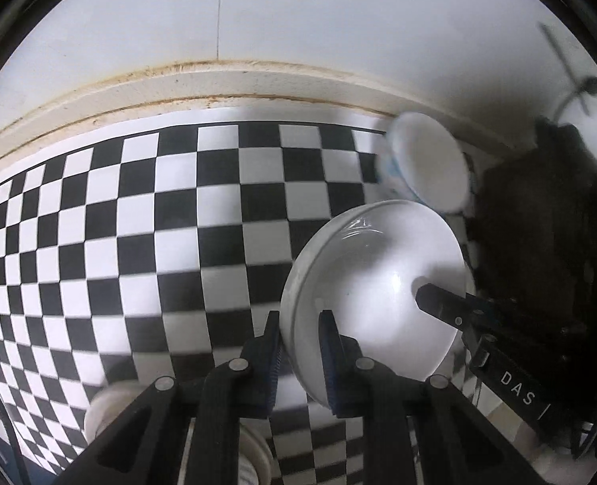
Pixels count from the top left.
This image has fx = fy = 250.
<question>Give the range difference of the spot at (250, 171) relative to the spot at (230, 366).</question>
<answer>15.6 centimetres</answer>
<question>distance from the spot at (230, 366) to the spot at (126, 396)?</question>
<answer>20.0 centimetres</answer>
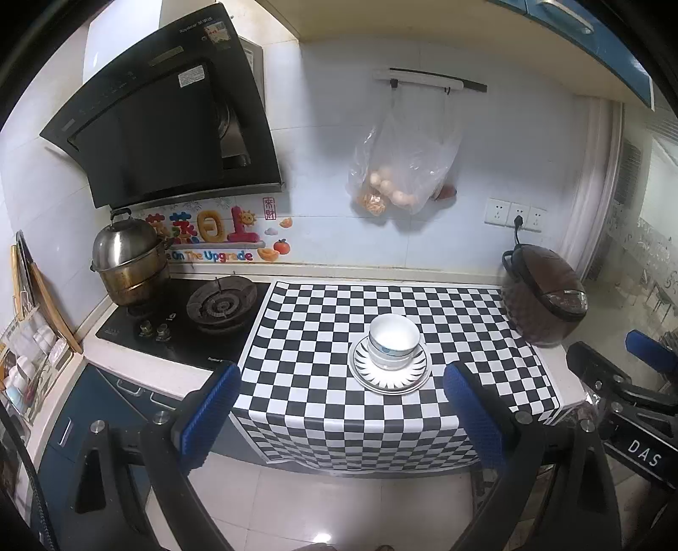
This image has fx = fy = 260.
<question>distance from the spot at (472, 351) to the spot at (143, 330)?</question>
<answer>99.3 centimetres</answer>
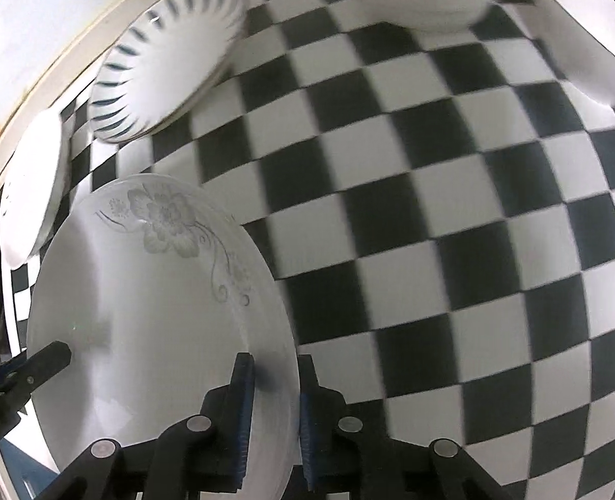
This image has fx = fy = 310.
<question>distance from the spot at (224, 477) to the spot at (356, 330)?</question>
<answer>11.0 centimetres</answer>
